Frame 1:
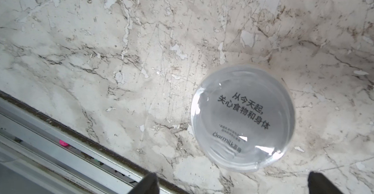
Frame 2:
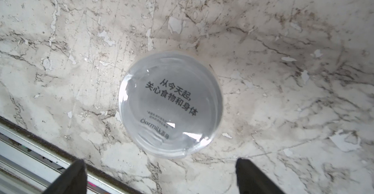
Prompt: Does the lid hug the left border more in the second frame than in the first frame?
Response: Yes.

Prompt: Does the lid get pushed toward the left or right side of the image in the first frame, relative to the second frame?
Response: Right.

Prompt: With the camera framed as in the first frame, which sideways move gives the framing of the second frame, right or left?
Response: Right.

